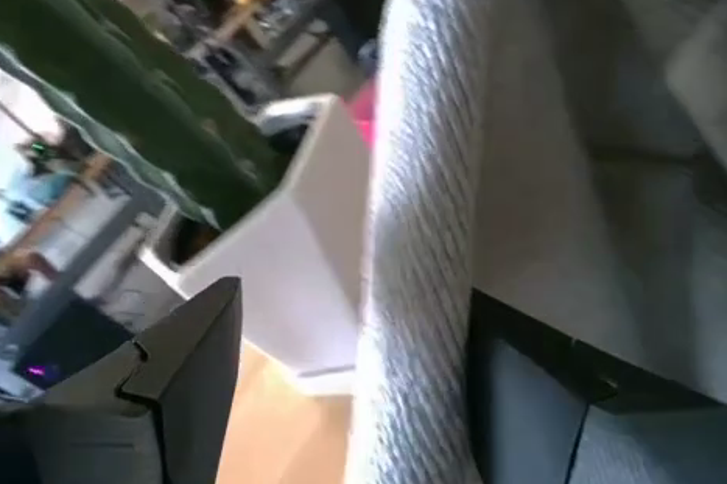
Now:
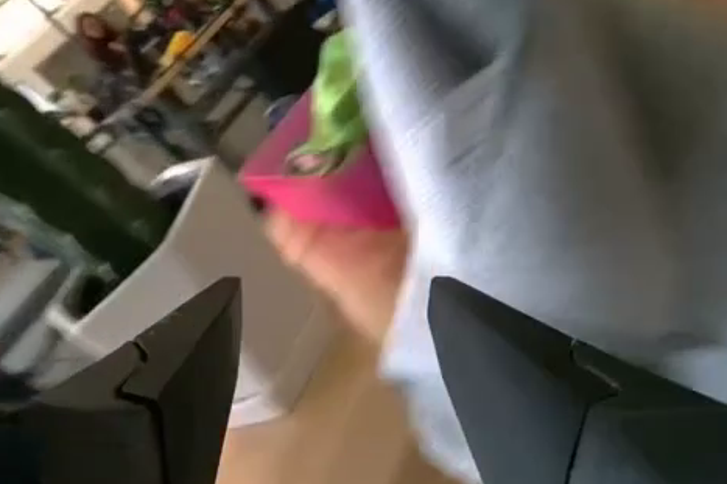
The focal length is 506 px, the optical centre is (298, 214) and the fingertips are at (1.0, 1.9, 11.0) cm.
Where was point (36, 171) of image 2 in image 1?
[137, 98]
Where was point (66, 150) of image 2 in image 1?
[169, 75]
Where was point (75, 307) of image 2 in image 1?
[169, 250]
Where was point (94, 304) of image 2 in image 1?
[194, 250]
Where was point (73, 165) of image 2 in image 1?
[180, 95]
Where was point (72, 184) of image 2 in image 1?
[179, 115]
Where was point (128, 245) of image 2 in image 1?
[235, 188]
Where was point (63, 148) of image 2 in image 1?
[166, 73]
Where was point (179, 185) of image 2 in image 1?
[290, 124]
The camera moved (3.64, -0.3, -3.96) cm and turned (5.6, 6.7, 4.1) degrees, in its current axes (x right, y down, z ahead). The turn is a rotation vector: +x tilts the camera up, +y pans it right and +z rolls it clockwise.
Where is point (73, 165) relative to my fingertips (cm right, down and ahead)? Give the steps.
In image 1: (180, 95)
Lens distortion: small
Corrected for the turn = (180, 95) rotated by (-5.6, -6.7, -4.1) degrees = (112, 154)
Shift in x = 112 - 73 = 39 px
Pixels from centre = 112 - 298 = -186 px
Depth = (focal length × move right - pixels from centre × move ahead) / shift = (506 × 3.64 - (-186) × (-3.96)) / 39 = (1841.84 - 736.56) / 39 = 1105.28 / 39 = 28.3 cm
Right of the camera = (x - centre x) × depth / focal length = (73 - 298) × 28.3 / 506 = -12.6 cm
Down from the camera = (y - centre y) × depth / focal length = (165 - 214) × 28.3 / 506 = -2.7 cm
From the fingertips = (right, down, depth) - fingertips = (-12.6, -2.7, 28.3) - (1.0, 1.9, 11.0) = (-13.6, -4.6, 17.3) cm
Would closing now pinch that exact spot? no
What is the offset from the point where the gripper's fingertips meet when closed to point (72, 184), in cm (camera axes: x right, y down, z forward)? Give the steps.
In image 1: (179, 115)
Lens distortion: small
Corrected for the turn = (179, 115) rotated by (-5.6, -6.7, -4.1) degrees = (111, 174)
Shift in x = 111 - 72 = 39 px
Pixels from centre = 111 - 298 = -187 px
Depth = (focal length × move right - pixels from centre × move ahead) / shift = (506 × 3.64 - (-187) × (-3.96)) / 39 = (1841.84 - 740.52) / 39 = 1101.32 / 39 = 28.2 cm
Right of the camera = (x - centre x) × depth / focal length = (72 - 298) × 28.2 / 506 = -12.6 cm
Down from the camera = (y - centre y) × depth / focal length = (184 - 214) × 28.2 / 506 = -1.7 cm
From the fingertips = (right, down, depth) - fingertips = (-12.6, -1.7, 28.2) - (1.0, 1.9, 11.0) = (-13.6, -3.6, 17.2) cm
Would closing now pinch that exact spot? no
